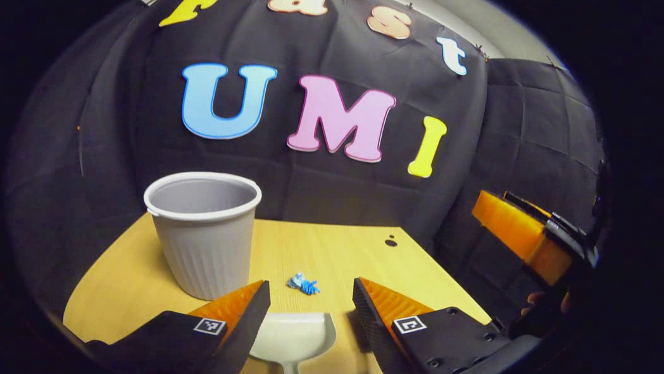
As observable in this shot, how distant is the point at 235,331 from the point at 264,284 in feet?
0.219

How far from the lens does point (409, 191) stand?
737 millimetres

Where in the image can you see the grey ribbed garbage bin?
(204, 234)

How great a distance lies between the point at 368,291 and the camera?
113 millimetres

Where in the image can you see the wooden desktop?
(340,250)

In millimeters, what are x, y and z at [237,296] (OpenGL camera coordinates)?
(-58, -78, -100)

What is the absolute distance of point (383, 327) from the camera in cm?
7.0

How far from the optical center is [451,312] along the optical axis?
2.58 inches

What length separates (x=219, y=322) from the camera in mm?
58

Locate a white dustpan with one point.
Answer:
(292,338)

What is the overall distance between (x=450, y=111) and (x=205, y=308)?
0.857 meters

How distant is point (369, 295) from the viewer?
0.354 ft

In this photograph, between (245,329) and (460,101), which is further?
(460,101)

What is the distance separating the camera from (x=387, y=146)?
2.076ft

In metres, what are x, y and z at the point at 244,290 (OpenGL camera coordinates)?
(-0.057, -0.079, -0.110)

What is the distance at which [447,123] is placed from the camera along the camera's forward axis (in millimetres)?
643

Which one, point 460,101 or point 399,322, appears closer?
point 399,322

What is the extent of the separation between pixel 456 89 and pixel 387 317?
0.855m

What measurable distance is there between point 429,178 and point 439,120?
25.5 cm

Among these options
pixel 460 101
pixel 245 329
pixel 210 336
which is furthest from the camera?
pixel 460 101
